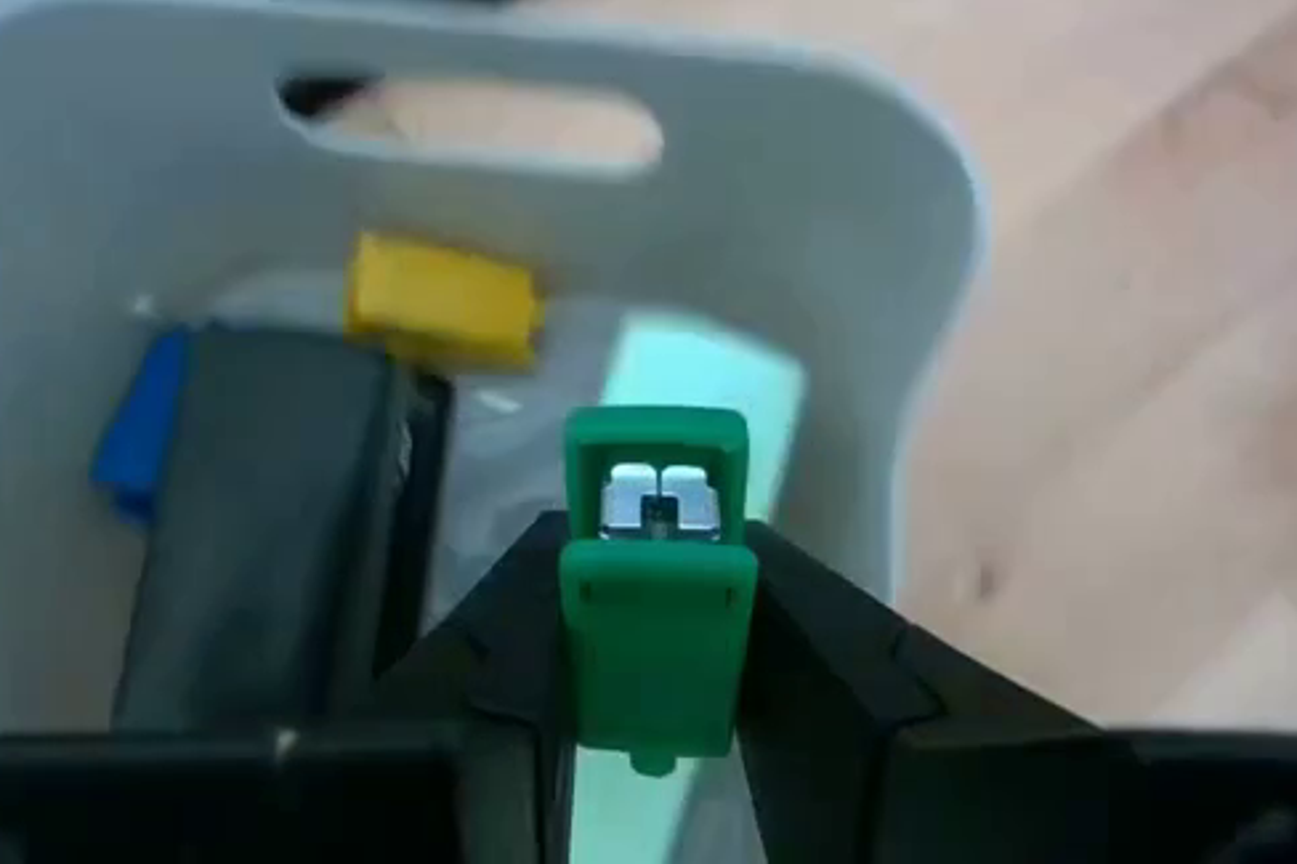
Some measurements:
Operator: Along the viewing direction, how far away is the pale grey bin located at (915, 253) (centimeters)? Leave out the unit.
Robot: 11.8
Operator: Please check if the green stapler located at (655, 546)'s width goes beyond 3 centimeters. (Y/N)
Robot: N
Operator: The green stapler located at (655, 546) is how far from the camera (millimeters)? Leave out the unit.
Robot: 76
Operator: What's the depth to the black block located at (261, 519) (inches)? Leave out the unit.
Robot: 4.6
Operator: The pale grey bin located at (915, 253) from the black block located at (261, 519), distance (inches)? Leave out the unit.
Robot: 3.8
